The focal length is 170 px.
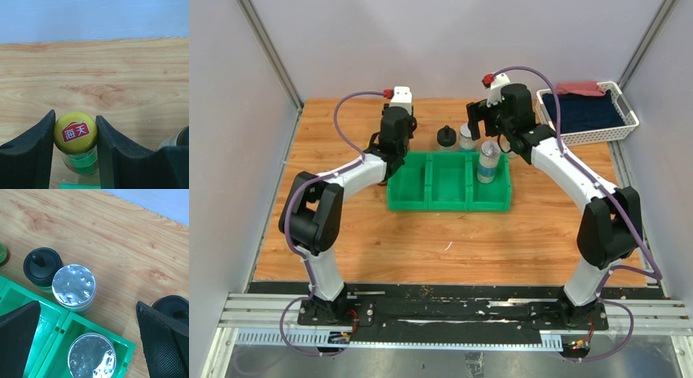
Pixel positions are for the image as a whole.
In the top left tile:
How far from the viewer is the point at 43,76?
0.37m

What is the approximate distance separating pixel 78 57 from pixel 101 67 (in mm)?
61

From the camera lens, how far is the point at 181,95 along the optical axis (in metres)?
0.34

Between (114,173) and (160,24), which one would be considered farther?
(160,24)

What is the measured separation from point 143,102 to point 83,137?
24.0 centimetres

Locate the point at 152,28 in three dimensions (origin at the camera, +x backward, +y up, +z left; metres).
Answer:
(-0.386, 0.145, -0.128)

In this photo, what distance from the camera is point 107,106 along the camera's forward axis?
33.4 cm

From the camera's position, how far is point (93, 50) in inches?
15.62

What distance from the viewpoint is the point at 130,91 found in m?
0.35

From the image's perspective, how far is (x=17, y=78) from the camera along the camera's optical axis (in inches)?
14.60

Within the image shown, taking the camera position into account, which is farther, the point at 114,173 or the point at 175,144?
the point at 175,144

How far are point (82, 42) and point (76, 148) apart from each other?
337 mm

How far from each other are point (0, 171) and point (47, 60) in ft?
1.26

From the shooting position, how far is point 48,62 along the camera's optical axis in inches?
15.22

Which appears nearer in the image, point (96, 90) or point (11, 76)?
point (96, 90)

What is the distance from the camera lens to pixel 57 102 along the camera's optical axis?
0.34 meters

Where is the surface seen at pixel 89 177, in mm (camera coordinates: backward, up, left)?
(-277, -136, 8)

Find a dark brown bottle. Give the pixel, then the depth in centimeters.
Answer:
(76,134), 11.8 centimeters
